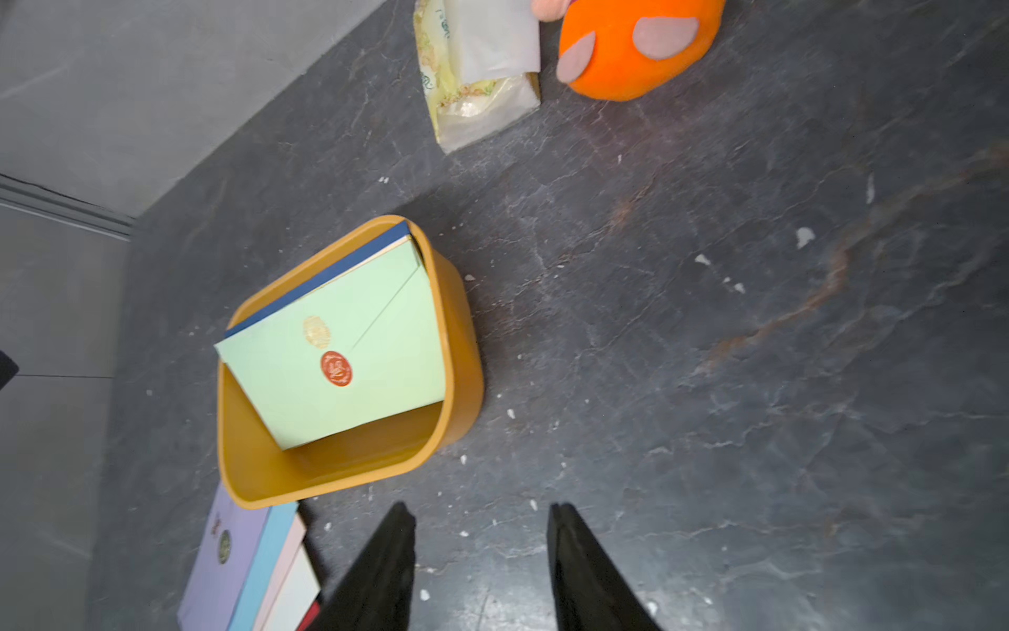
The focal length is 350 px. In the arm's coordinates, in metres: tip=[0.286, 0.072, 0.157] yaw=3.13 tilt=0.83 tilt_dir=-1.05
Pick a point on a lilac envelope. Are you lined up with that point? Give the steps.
Lilac envelope: at (233, 531)
Where the gripper would land if it went straight down: (603, 453)
Offset right in the image ≈ -0.402 m
Offset up in the image ≈ -0.102 m
Image right, in the arm's axes = (cos(yaw), sin(yaw)) = (cos(3.13), sin(3.13)) = (-1.000, 0.012)
Image up, in the arm's axes = (-sin(yaw), cos(yaw)) = (-0.012, -1.000)
Move = offset right * image right + offset up * image up = -0.402 * (-1.000, 0.012) + (-0.102) * (-0.012, -1.000) = (0.403, 0.097) m
Goal = tip + move = (0.286, 0.072) + (0.403, 0.097) = (0.689, 0.169) m
Length of the move = sqrt(0.403^2 + 0.097^2) = 0.415 m
Lined up (within 0.02 m)? 0.415 >= 0.02, so no
